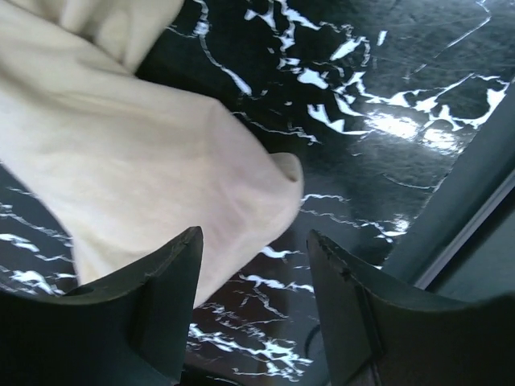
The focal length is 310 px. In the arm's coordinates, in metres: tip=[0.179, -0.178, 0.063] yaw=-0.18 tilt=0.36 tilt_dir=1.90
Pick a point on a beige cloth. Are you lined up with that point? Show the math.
Beige cloth: at (134, 161)
Where the gripper would land: (265, 202)
Error right in the picture ≈ -0.076 m
Error up in the picture ≈ 0.018 m
Picture right, in the arm's axes = (cos(yaw), sin(yaw)) = (cos(-0.18), sin(-0.18)) = (0.984, -0.179)
Picture up, in the arm's axes = (-sin(yaw), cos(yaw)) = (0.179, 0.984)
Move = error right × picture right + error up × picture up = -0.076 × (0.984, -0.179) + 0.018 × (0.179, 0.984) = (-0.072, 0.031) m
Goal = tip + move = (0.179, -0.178) + (-0.072, 0.031) = (0.107, -0.147) m
Distance to move = √((-0.072)² + 0.031²) = 0.078 m
Lined up (within 0.02 m)? 0.078 ≥ 0.02, so no
